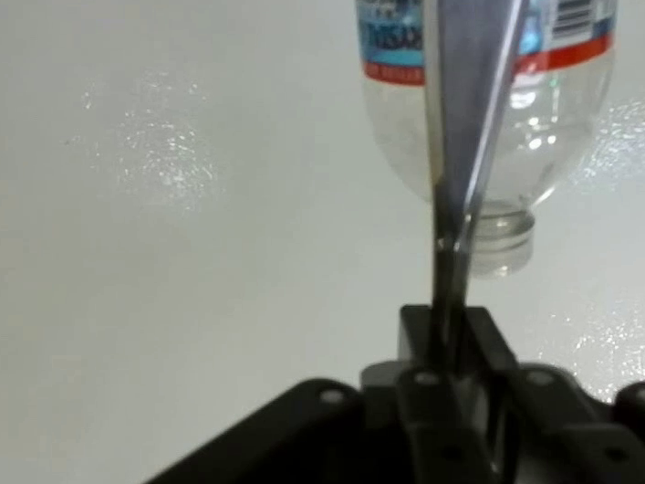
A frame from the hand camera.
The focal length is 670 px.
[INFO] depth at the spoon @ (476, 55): 0.130 m
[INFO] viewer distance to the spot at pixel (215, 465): 0.098 m
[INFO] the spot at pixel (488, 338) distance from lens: 0.146 m
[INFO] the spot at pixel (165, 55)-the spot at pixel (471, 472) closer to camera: the spot at pixel (471, 472)
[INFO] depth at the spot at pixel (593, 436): 0.100 m
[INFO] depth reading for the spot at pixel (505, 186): 0.164 m
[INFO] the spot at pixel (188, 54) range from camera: 0.354 m
